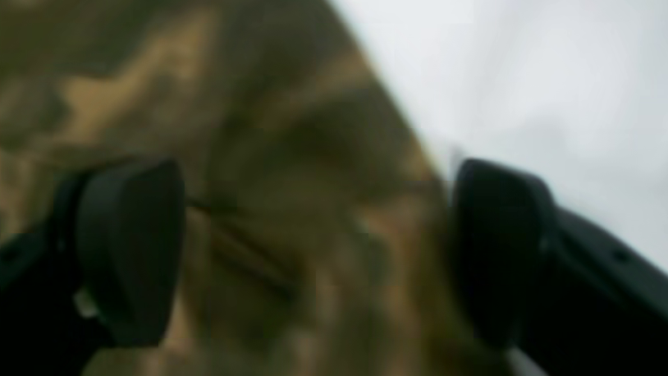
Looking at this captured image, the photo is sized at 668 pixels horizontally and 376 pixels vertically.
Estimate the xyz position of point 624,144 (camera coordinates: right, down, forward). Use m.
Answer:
(0.072, -0.010, 0.114)

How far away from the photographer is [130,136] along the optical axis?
4.73 inches

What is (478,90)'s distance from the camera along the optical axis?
124 millimetres

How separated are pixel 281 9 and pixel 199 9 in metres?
0.03

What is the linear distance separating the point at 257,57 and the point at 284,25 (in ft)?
0.04

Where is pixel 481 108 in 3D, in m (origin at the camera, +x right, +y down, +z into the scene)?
(0.039, -0.021, 0.123)

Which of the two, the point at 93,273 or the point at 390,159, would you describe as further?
the point at 390,159

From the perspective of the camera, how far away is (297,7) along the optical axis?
0.14 metres

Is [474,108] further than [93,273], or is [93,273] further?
[474,108]

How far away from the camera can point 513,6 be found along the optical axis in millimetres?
122

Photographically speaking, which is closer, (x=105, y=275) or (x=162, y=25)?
(x=105, y=275)

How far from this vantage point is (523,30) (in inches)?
4.78

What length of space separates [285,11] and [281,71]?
0.73 inches

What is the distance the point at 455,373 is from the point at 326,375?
1.37 inches

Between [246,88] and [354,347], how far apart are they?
0.267 ft

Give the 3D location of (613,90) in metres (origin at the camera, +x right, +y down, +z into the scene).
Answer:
(0.069, -0.024, 0.115)

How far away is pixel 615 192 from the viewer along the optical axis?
11.5 cm

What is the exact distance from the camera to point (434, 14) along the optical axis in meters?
0.13

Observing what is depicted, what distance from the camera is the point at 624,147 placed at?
114mm

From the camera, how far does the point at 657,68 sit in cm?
11.3

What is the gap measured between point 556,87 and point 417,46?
0.04 meters
